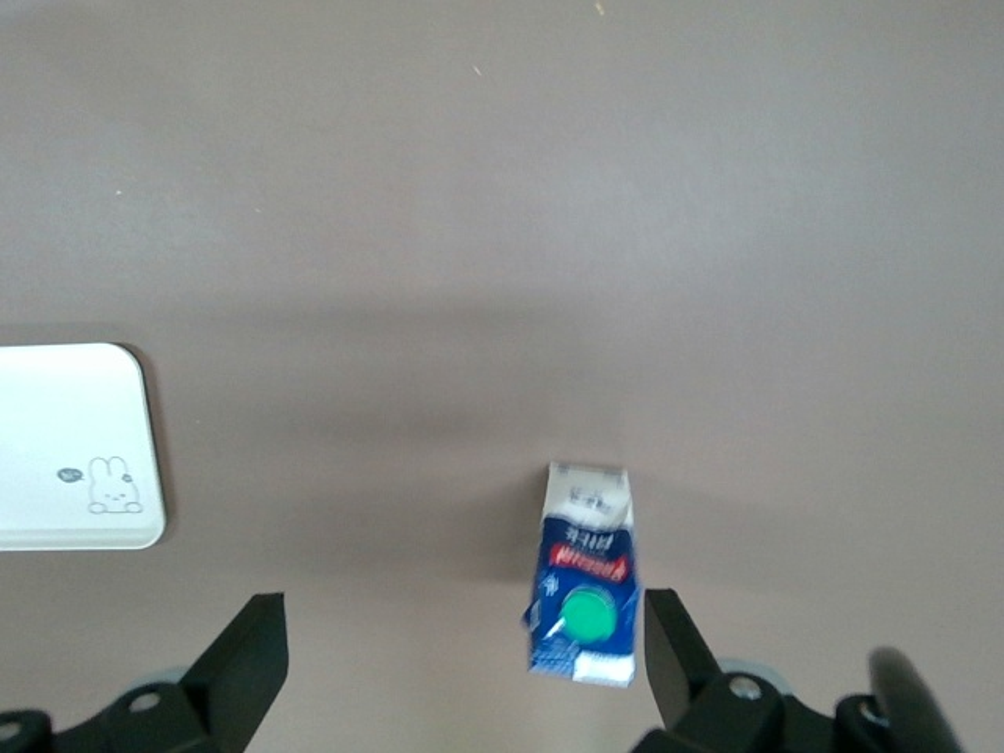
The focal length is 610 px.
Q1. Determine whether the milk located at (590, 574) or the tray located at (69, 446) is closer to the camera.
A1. milk

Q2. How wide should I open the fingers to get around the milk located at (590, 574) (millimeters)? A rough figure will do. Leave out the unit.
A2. 71

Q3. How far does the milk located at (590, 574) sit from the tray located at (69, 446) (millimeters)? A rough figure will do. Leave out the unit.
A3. 554

